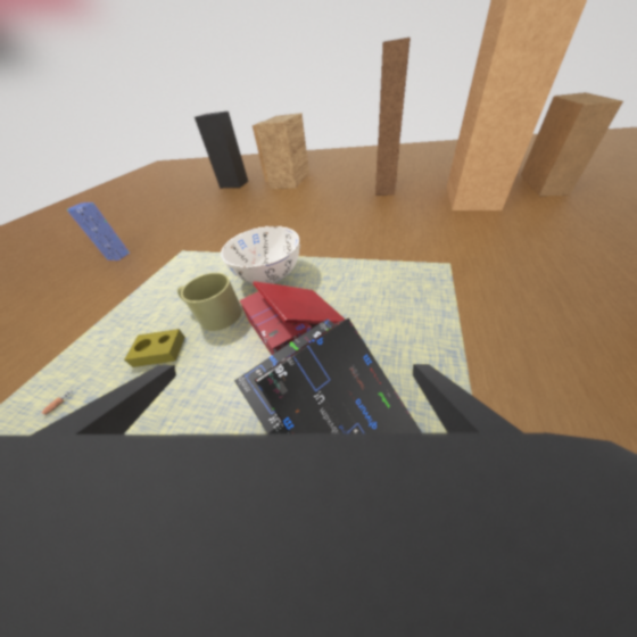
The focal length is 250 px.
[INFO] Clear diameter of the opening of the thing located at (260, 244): 0.14 m
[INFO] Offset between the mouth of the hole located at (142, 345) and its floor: 0.01 m
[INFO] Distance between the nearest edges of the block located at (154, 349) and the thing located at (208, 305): 0.03 m
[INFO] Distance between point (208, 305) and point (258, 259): 0.19 m
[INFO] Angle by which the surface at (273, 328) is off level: 0°
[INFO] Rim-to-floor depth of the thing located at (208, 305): 0.06 m
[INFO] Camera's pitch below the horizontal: 45°
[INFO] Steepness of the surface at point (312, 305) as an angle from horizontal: 35°
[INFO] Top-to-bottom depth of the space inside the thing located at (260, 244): 0.07 m
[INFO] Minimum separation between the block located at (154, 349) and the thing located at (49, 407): 0.08 m
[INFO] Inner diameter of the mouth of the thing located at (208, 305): 0.07 m
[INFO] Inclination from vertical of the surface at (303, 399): 49°
